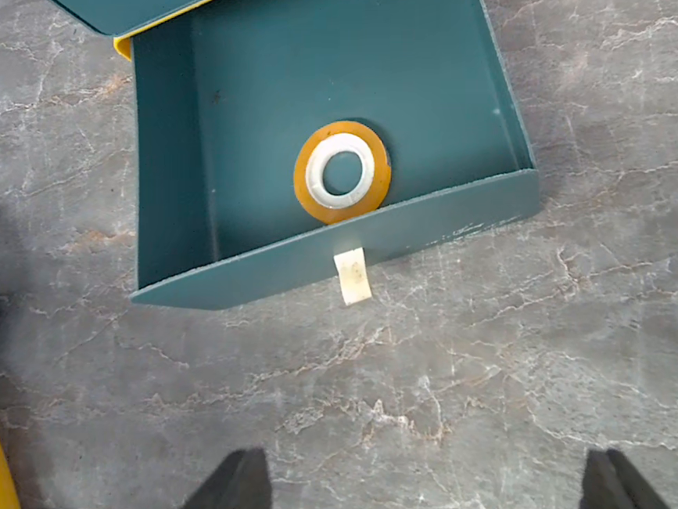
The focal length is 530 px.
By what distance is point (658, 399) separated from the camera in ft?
0.724

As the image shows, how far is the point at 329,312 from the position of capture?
0.285m

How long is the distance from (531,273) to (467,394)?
6.2 centimetres

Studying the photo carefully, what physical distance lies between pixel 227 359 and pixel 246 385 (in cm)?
1.7

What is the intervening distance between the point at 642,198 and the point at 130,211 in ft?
0.965

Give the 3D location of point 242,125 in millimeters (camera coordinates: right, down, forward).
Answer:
(-57, -75, 327)

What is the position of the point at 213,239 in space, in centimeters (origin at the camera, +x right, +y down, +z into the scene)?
(-6.9, -1.0, 31.7)

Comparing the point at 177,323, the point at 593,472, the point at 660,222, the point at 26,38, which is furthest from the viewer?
the point at 26,38

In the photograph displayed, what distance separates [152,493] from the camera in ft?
0.987

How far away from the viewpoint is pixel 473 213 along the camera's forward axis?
0.230 m

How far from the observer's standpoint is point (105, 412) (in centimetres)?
32.2

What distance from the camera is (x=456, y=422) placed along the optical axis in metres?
0.251

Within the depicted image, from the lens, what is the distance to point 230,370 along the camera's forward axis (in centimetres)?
29.9

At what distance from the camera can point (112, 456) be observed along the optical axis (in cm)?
31.5

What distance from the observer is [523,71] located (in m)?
0.269

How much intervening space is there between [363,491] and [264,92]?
214mm

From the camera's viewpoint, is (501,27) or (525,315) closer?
(525,315)

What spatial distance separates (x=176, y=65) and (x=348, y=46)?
0.341ft

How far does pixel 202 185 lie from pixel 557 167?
20.1 centimetres

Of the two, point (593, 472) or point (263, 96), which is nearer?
point (593, 472)

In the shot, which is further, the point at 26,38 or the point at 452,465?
the point at 26,38

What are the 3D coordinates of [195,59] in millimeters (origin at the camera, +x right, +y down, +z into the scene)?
(-90, -117, 343)

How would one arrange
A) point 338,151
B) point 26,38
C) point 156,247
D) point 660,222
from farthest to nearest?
point 26,38 → point 338,151 → point 156,247 → point 660,222
